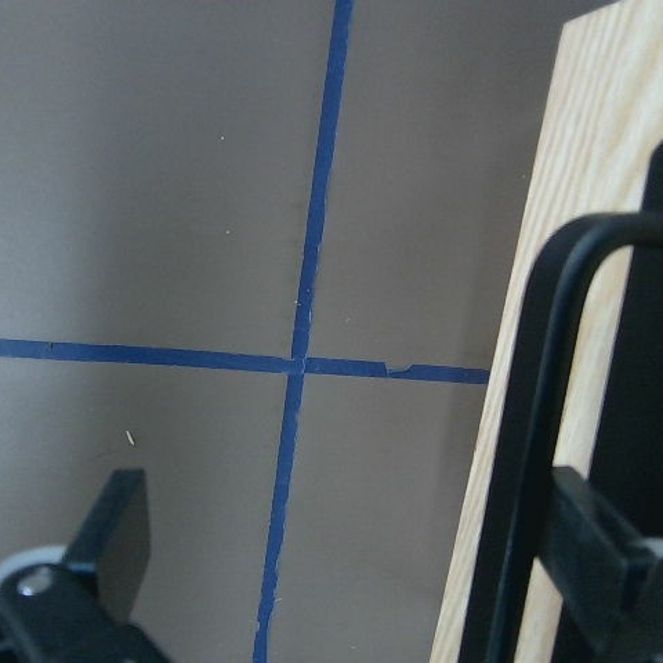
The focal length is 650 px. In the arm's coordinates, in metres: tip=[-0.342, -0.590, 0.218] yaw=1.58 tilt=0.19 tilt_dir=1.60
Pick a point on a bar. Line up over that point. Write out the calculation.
Bar: pixel (539, 416)
Where the gripper would land: (249, 324)
Offset right in the picture ~ 0.034 m
Offset up in the picture ~ 0.026 m (as if seen from straight overhead; perspective puts the point's pixel below the landing spot)
Picture right, in the arm's axes = (cos(yaw), sin(yaw)) = (cos(1.58), sin(1.58)) = (-0.009, 1.000)
Picture up, in the arm's axes = (-sin(yaw), cos(yaw)) = (-1.000, -0.009)
Move = offset right * picture right + offset up * picture up = 0.034 * (-0.009, 1.000) + 0.026 * (-1.000, -0.009) = (-0.026, 0.034) m
Target = tip + move = (-0.342, -0.590) + (-0.026, 0.034) = (-0.368, -0.556) m
Length of the move = sqrt((-0.026)**2 + 0.034**2) = 0.043 m
Lined up already (within 0.02 m)? 0.043 >= 0.02, so no
